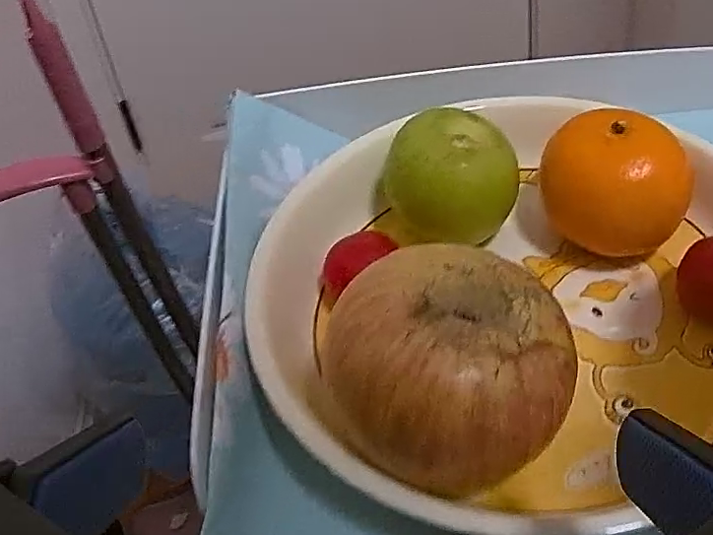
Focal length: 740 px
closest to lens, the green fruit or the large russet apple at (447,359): the large russet apple
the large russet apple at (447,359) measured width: 0.07 meters
